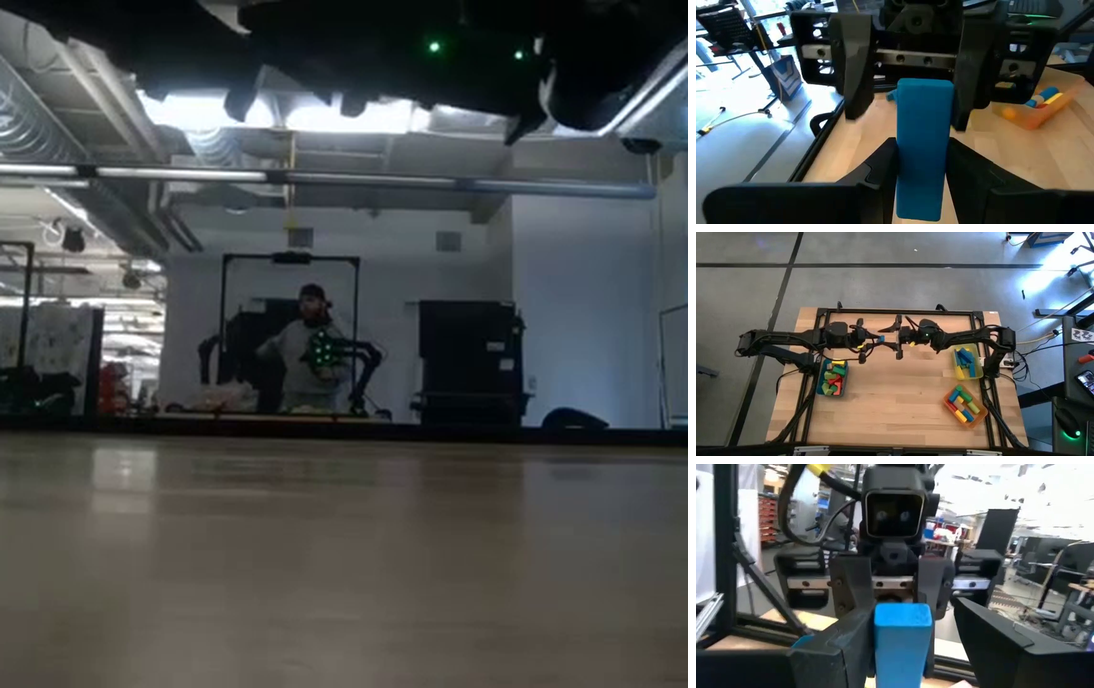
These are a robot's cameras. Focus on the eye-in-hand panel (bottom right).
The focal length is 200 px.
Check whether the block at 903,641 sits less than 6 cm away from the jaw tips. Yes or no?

yes

